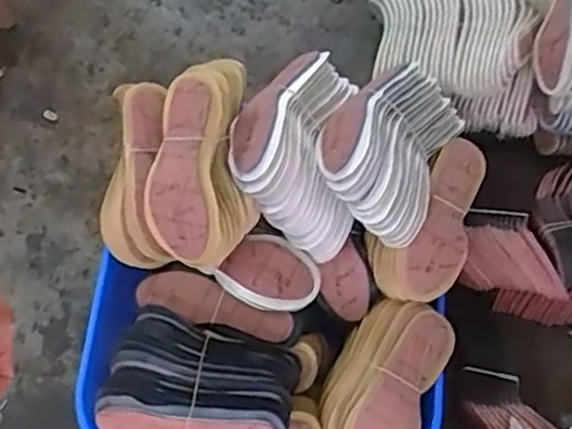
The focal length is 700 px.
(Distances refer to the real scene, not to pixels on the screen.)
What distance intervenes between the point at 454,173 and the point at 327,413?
0.39 metres

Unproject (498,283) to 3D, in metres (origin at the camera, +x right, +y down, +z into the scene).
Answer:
(0.343, 0.111, 1.123)

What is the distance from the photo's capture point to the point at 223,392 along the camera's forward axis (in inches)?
35.97

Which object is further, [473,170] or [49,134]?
[49,134]

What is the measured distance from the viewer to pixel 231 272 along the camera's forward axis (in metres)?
1.03

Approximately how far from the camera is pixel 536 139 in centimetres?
123.5

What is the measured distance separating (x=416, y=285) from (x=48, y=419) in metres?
0.64

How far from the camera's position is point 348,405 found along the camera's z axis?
3.132ft

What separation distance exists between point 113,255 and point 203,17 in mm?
667

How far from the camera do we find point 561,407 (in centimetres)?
114.7

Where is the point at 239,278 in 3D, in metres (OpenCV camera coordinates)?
(-0.067, 0.094, 1.032)

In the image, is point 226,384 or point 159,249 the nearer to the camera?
point 226,384

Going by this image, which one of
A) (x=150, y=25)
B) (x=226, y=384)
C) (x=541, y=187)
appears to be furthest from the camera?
(x=150, y=25)

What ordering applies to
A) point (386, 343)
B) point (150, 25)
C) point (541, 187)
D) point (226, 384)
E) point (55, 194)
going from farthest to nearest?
point (150, 25) → point (55, 194) → point (541, 187) → point (386, 343) → point (226, 384)

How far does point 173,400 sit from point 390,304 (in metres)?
0.35

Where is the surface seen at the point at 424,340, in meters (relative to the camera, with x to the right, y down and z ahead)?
(0.197, 0.180, 0.998)

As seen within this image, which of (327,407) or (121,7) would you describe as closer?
(327,407)

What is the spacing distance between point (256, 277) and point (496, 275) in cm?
38.8

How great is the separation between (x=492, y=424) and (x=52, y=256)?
0.81 meters

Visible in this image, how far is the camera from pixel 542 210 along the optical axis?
3.743ft

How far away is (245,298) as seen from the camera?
1.03 m

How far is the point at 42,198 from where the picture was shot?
1.32 meters

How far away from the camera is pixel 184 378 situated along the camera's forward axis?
92.1cm
